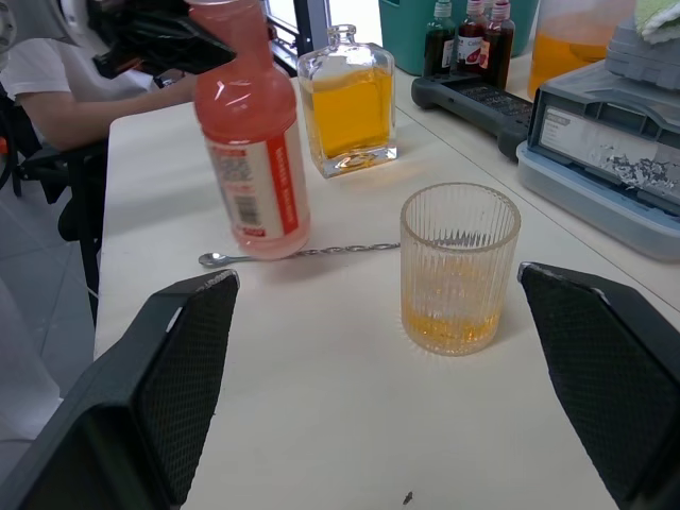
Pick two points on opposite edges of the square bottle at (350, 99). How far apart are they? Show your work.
Real size ~ 14.4 cm
Endpoints: (338, 24), (361, 168)
Size in the image = sqrt((361 - 338)**2 + (168 - 24)**2) = 146 px
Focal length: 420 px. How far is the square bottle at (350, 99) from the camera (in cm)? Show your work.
Distance from the camera = focal length * real size / size in the image = 420 * 14.4 / 146 = 41.4 cm
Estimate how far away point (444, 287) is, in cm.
23.8
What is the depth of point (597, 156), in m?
0.350
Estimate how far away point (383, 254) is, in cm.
35.7
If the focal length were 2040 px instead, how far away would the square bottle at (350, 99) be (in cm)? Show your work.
Distance from the camera = focal length * real size / size in the image = 2040 * 14.4 / 146 = 201.2 cm
